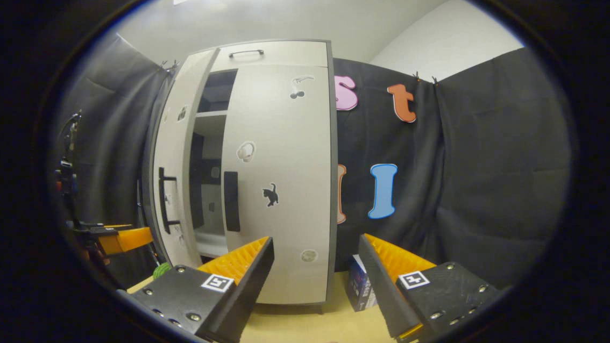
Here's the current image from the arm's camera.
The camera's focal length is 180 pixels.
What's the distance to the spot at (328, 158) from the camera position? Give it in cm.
Roughly 40.3 centimeters
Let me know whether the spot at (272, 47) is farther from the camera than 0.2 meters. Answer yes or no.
Yes
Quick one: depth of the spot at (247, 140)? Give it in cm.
Roughly 39.0 centimeters
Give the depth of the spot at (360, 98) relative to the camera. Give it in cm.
Roughly 77.1 centimeters
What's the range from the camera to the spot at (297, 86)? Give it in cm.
Roughly 40.2 centimeters
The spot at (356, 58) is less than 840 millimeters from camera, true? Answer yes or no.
No
